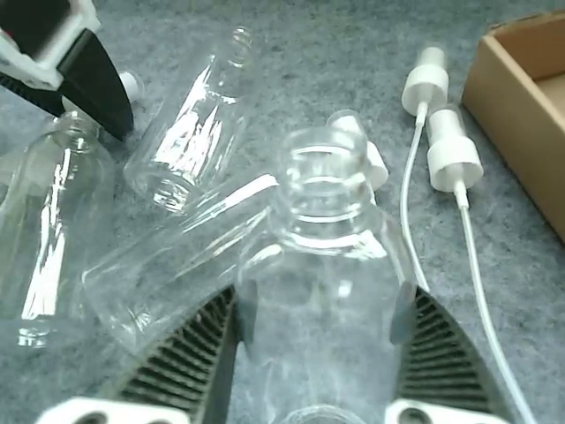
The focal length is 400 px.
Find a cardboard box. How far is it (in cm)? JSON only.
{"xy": [515, 87], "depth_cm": 17.8}
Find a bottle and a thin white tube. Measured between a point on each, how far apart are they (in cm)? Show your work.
Bottle: pixel (54, 209), depth ≈ 20.2 cm
Thin white tube: pixel (503, 366), depth ≈ 13.7 cm
Difference in the image plane ≈ 20.0 cm
Depth difference = 20.2 − 13.7 = 6.5 cm
Total distance = √(difference in the image plane² + depth difference²) = √(20.0² + 6.5²) = 21.0 cm
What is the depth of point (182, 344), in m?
0.10
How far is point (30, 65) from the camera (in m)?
0.16
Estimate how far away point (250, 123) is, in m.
0.23
